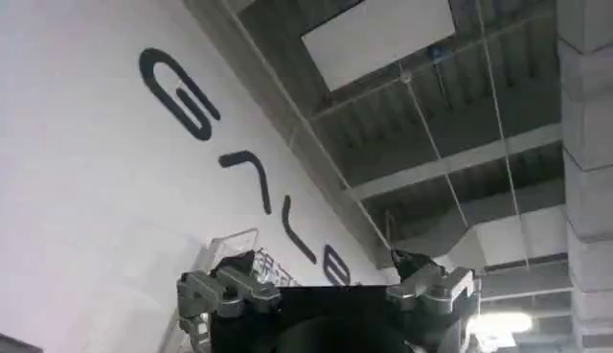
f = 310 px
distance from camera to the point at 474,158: 1.600 m
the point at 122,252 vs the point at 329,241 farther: the point at 329,241
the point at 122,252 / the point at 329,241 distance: 0.967 m
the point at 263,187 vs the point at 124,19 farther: the point at 263,187
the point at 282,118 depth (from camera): 1.387 m
